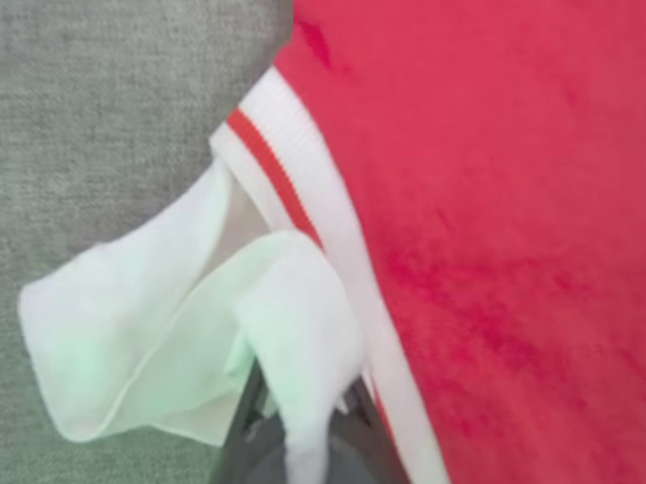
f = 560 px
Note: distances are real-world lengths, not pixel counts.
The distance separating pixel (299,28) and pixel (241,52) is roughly 1.3 cm.
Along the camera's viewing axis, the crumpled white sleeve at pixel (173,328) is 10.5 cm out.
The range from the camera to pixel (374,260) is 12.4 cm.
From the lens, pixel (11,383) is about 11.3 cm away.
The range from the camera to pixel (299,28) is 11.9 cm.
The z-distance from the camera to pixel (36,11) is 11.0 cm.
